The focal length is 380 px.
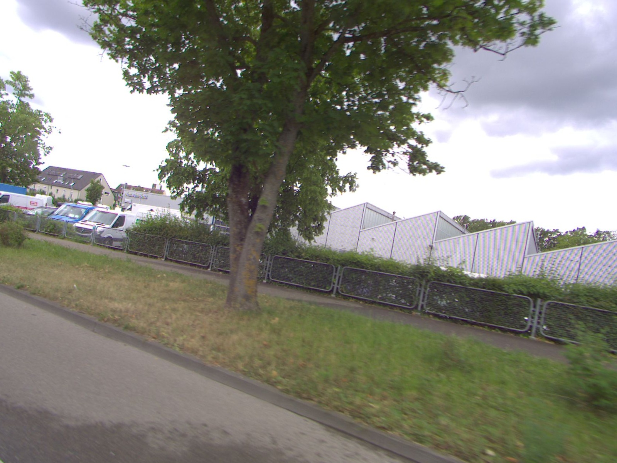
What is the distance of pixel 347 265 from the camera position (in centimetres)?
1130

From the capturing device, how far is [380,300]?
10641mm

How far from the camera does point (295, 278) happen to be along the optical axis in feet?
39.3

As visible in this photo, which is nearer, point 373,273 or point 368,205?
point 373,273

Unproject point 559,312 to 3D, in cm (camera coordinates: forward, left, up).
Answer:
(874, -568, -177)

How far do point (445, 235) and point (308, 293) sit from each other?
131ft

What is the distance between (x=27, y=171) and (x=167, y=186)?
37443 millimetres

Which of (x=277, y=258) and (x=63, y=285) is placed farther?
(x=277, y=258)

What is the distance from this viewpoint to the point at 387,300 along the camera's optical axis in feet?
35.2

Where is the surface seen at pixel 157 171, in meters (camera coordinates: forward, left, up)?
(13.86, 5.53, 2.10)

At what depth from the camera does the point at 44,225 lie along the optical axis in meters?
20.6

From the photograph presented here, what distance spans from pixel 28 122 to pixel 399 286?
39.1ft

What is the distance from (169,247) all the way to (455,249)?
34.4 m

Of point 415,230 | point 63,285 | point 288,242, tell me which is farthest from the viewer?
point 415,230

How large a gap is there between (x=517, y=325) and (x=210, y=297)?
703cm

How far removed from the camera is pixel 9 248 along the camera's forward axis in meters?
10.4

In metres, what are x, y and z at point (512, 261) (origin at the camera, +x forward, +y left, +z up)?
(38.93, -20.54, -2.88)

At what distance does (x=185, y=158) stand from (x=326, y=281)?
6.93 metres

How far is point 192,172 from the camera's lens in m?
14.0

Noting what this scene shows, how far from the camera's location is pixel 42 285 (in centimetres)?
639

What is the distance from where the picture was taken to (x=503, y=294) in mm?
9179

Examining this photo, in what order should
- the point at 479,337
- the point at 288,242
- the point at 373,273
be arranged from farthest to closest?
the point at 288,242 → the point at 373,273 → the point at 479,337
